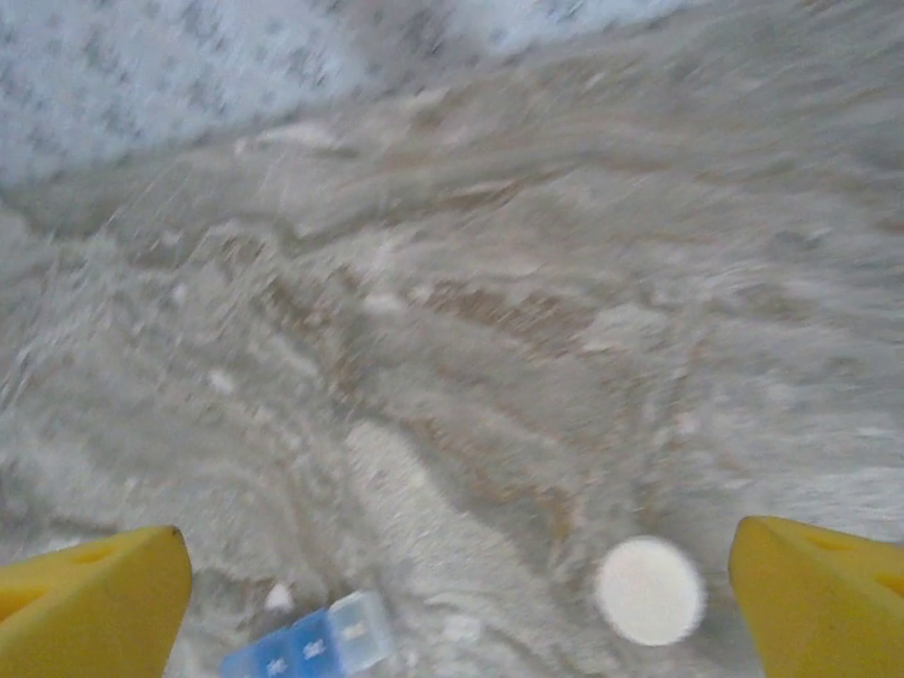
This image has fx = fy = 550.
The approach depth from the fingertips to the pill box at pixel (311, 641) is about 0.152 m.
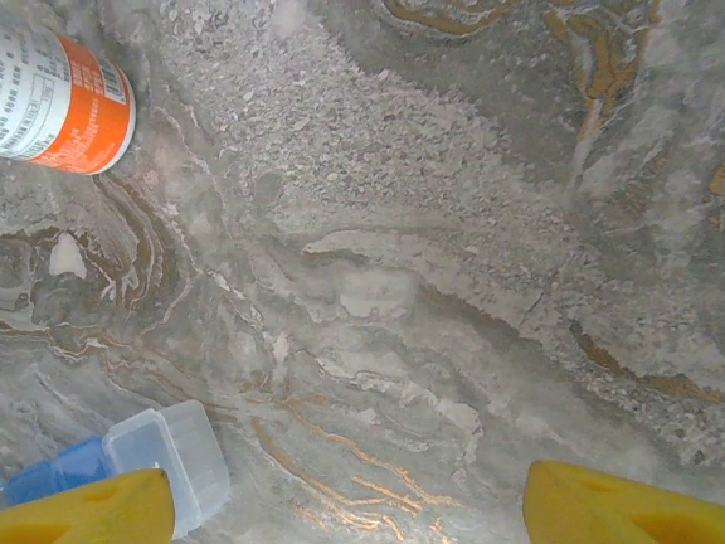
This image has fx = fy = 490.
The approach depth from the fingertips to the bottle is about 0.088 m.
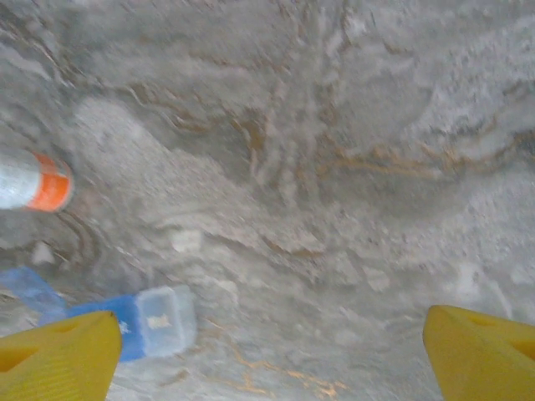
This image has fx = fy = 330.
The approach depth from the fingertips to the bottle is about 0.141 m.
